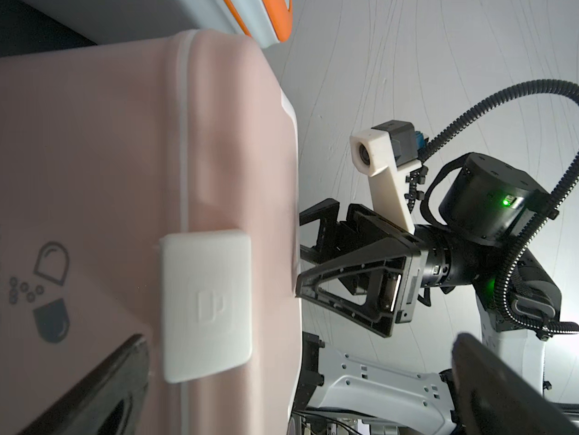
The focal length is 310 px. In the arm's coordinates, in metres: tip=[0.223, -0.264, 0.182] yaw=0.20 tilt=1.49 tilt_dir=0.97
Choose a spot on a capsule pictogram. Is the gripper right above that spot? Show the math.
Capsule pictogram: pixel (51, 293)
Spot straight below the gripper: (169, 351)
Gap right in the picture: about 0.018 m (measured parallel to the ground, though from here the point appears left of the landing spot)
Gap up in the picture: about 0.016 m
Picture right, in the arm's axes = (cos(yaw), sin(yaw)) = (cos(0.20), sin(0.20)) = (0.980, 0.199)
Picture up, in the arm's axes = (-sin(yaw), cos(yaw)) = (-0.199, 0.980)
Move = gap right * picture right + gap up * picture up = 0.018 * (0.980, 0.199) + 0.016 * (-0.199, 0.980) = (0.014, 0.019) m
New position = tip + move = (0.223, -0.264) + (0.014, 0.019) = (0.237, -0.245) m
Length of the move = sqrt(0.014^2 + 0.019^2) = 0.024 m
Lined up (within 0.02 m)? 0.024 >= 0.02, so no
